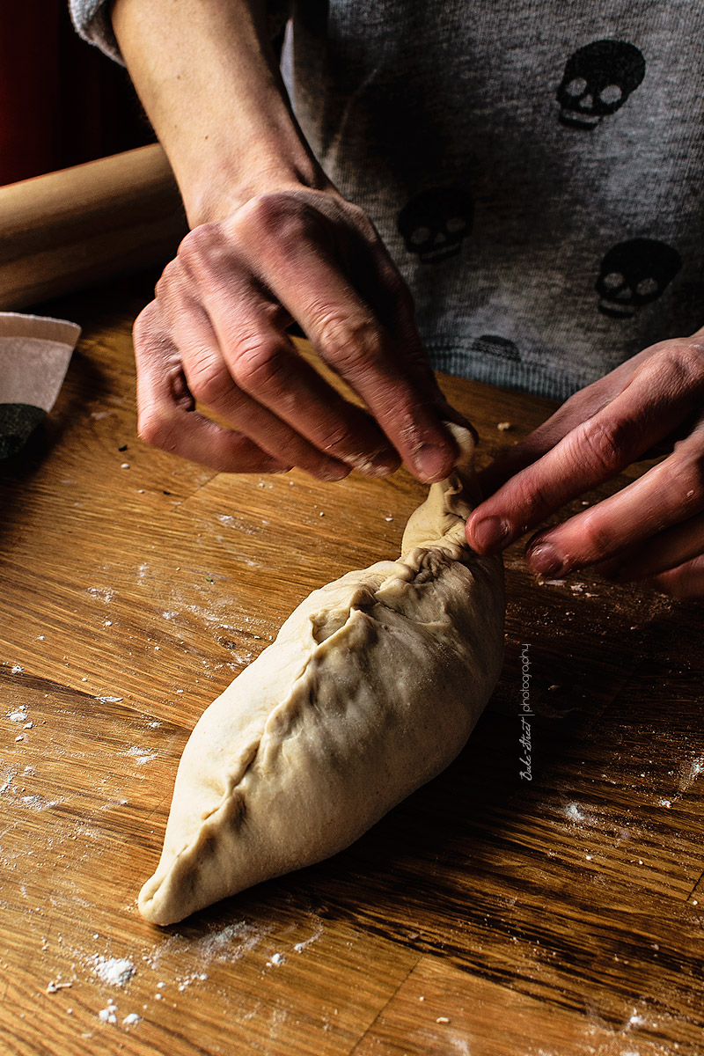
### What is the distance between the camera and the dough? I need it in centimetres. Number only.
43.8

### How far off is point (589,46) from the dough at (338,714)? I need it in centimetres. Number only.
32.5

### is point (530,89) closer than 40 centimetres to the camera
No

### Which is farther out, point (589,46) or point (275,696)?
point (589,46)

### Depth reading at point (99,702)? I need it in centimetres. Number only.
49.5

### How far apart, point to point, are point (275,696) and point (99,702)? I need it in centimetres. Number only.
8.6

